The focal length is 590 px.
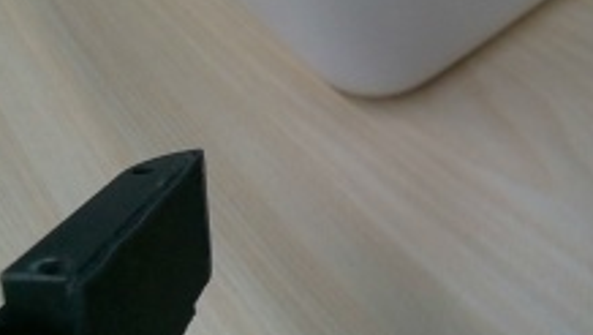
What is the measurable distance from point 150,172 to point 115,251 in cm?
2.0

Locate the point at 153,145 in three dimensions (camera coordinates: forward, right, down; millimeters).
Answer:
(241, -54, -9)

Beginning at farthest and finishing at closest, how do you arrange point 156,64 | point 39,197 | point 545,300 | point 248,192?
point 156,64
point 39,197
point 248,192
point 545,300

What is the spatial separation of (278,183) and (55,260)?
15.1cm

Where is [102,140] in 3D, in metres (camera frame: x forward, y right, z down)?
(0.248, -0.076, -0.011)

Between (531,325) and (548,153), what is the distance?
0.202 ft

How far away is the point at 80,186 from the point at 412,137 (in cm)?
12.7

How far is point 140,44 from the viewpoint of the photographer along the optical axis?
0.273 metres

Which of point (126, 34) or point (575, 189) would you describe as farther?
point (126, 34)

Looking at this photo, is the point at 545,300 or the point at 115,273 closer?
the point at 115,273

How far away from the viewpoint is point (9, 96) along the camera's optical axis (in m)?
0.274

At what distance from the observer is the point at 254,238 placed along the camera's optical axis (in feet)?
0.684

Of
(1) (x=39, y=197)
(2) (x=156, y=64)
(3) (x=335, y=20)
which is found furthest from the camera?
(2) (x=156, y=64)

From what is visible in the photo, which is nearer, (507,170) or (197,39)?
(507,170)

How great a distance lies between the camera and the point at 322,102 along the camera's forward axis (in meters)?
0.233

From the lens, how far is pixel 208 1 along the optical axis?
0.279 meters

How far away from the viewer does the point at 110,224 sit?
2.96 inches

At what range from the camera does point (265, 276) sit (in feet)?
0.657

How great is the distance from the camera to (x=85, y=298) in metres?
0.066

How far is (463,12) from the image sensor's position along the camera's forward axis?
19.8 centimetres

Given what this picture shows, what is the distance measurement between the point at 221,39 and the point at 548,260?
0.539 feet

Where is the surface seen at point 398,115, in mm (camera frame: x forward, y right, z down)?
(221, 39, -20)

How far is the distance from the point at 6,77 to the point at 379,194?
0.180 m
